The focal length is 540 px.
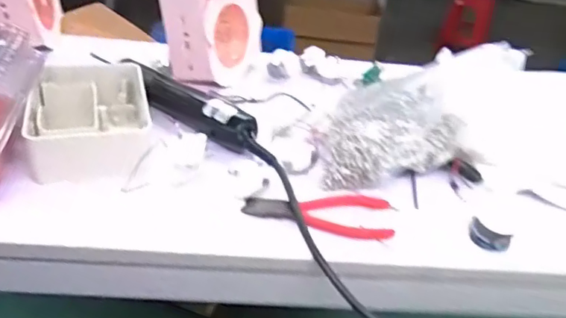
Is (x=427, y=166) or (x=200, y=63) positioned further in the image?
(x=200, y=63)

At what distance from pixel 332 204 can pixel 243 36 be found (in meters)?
0.288

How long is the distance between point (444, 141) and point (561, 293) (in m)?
0.169

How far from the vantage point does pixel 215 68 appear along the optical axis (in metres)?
0.634

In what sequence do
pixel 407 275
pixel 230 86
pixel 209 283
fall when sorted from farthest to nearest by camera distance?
pixel 230 86 > pixel 209 283 > pixel 407 275

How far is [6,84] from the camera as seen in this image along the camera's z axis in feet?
1.590

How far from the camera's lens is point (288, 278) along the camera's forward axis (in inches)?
20.10

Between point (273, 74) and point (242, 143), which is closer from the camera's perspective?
point (242, 143)

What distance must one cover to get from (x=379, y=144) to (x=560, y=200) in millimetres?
181

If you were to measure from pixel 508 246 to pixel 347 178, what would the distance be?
5.94 inches

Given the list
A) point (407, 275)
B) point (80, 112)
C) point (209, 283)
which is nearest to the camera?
point (407, 275)

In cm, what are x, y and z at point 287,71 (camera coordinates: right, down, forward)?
(0.6, -11.5, 70.8)

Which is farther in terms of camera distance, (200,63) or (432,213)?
(200,63)

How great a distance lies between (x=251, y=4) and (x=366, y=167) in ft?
0.940

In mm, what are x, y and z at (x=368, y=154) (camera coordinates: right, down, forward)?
(79, -5, 498)

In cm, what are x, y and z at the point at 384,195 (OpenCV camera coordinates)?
(9.4, 3.4, 50.5)

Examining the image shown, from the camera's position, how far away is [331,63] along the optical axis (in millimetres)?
700

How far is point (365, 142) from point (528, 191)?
0.542 ft

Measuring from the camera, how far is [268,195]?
49.6cm

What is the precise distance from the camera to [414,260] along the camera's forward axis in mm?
452

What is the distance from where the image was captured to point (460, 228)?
0.478 meters

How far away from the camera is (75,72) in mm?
569

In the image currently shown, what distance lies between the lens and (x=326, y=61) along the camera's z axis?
70.0cm
